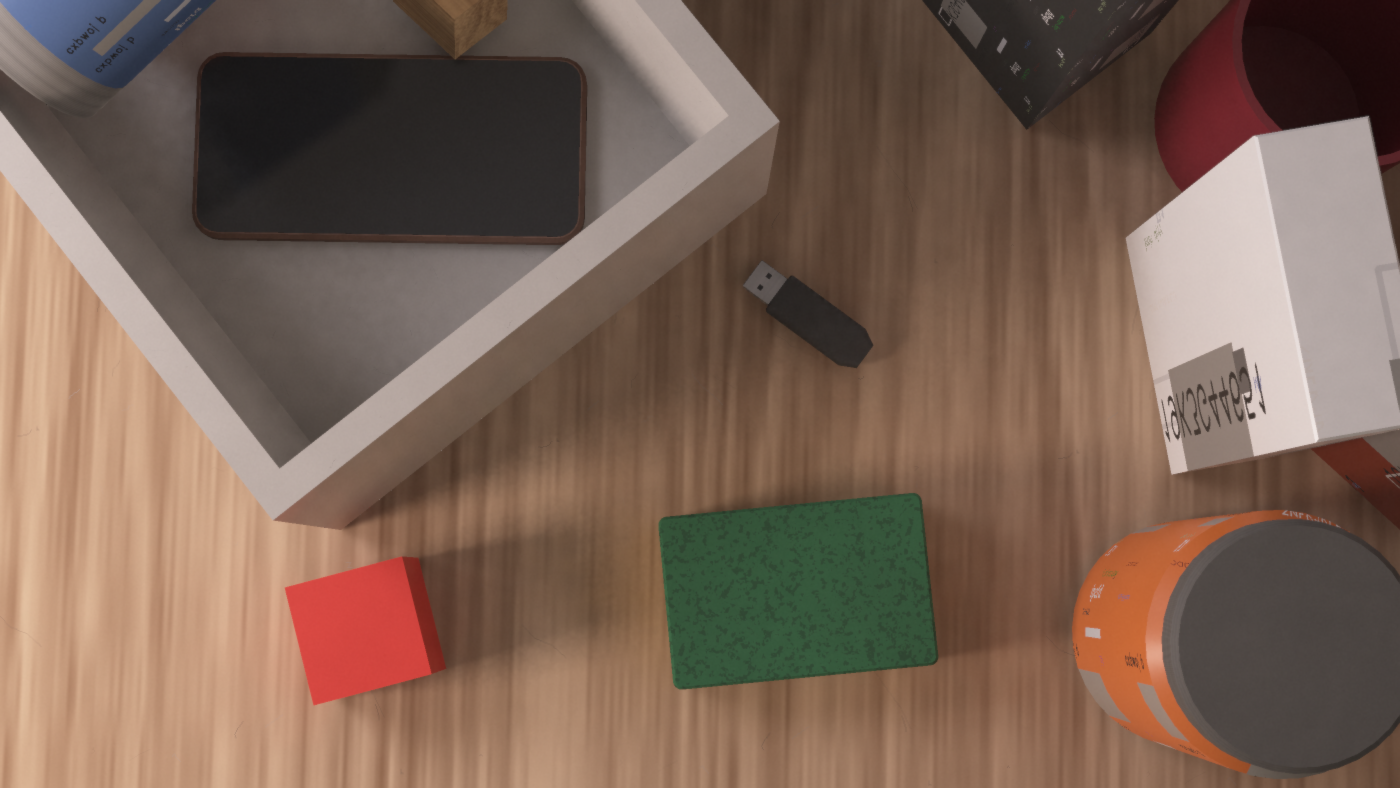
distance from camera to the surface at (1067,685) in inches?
29.1 inches

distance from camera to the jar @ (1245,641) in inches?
23.4 inches

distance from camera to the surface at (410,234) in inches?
29.2 inches

